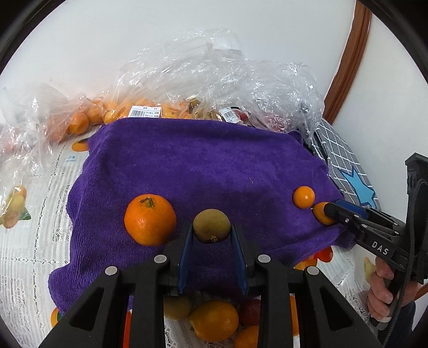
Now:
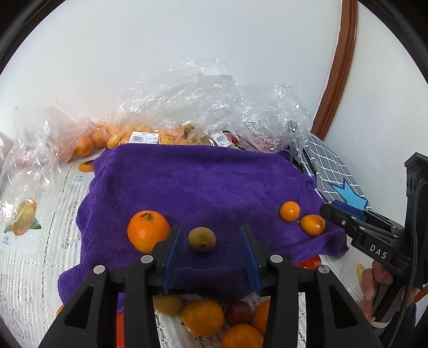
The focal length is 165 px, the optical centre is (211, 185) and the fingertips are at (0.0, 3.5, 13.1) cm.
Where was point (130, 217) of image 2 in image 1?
[128, 202]
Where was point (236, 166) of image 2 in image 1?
[246, 145]
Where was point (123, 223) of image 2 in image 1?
[119, 209]
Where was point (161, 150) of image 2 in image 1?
[164, 125]
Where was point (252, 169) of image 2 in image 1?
[262, 149]
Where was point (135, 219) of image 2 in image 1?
[134, 205]
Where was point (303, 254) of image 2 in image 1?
[316, 244]
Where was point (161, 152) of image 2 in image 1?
[164, 127]
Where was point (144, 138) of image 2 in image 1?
[144, 112]
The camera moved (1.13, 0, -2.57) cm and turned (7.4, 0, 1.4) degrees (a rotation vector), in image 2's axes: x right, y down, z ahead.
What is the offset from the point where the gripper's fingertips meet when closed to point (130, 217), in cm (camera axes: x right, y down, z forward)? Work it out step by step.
Match in image 1: (128, 202)
Lens distortion: too large to triangulate
Depth by eye: about 16.5 cm
Right of the camera: about -9.0 cm
Down from the camera: about 3.6 cm
From the fingertips = (right, down, depth) - fingertips = (-9.0, 3.6, 16.5) - (0.0, 3.5, 13.1) = (-9.0, 0.1, 3.4) cm
Would the fingertips close on that exact spot? no
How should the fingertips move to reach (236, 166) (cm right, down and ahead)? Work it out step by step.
Match in image 1: (246, 145)
Lens distortion: small
Corrected for the turn = (246, 145) rotated by (-7.4, 0, -1.4) degrees = (244, 166)
Disparity in x = 244 - 236 = 8 px, too small to triangulate
Depth by eye: about 30.6 cm
Right of the camera = (x - centre x) * depth / focal length = (236 - 211) * 30.6 / 165 = 4.6 cm
Down from the camera = (y - centre y) * depth / focal length = (166 - 185) * 30.6 / 165 = -3.5 cm
From the fingertips = (right, down, depth) - fingertips = (4.6, -3.5, 30.6) - (0.0, 3.5, 13.1) = (4.6, -7.0, 17.5) cm
Would the fingertips close on that exact spot? no
